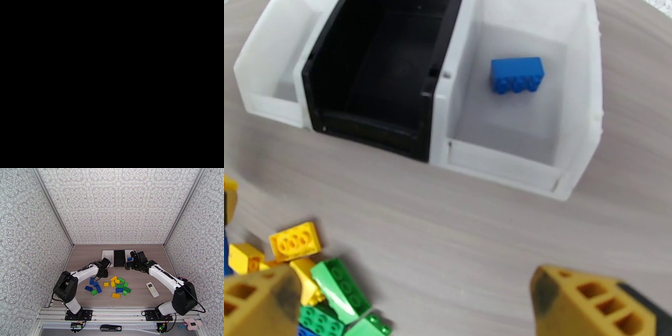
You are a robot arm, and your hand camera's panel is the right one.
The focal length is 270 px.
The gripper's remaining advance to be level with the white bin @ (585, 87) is 11 centimeters.
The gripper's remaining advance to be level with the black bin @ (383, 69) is 23 centimeters.
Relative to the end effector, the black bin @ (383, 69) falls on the left.
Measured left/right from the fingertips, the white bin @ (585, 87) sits 12 centimeters right.
